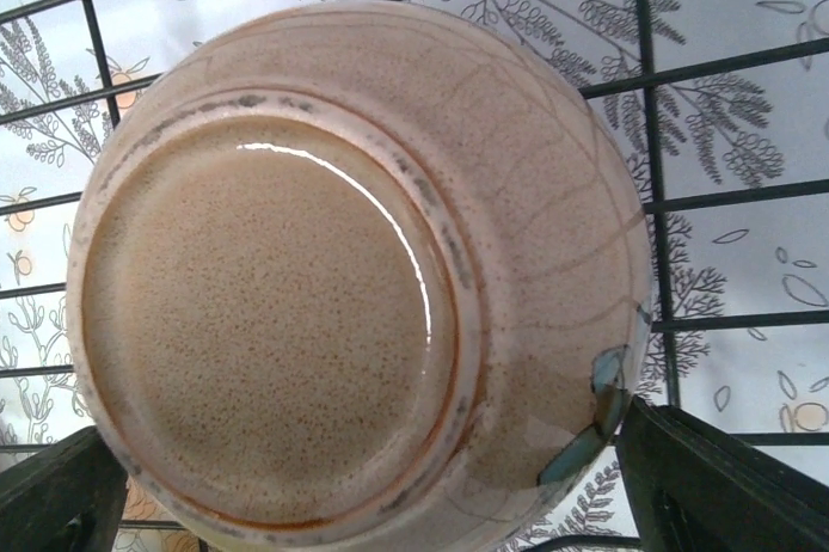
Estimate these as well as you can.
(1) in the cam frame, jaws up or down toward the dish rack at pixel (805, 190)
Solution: Up
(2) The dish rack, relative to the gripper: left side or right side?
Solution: Right
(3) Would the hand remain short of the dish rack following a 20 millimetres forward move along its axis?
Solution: Yes
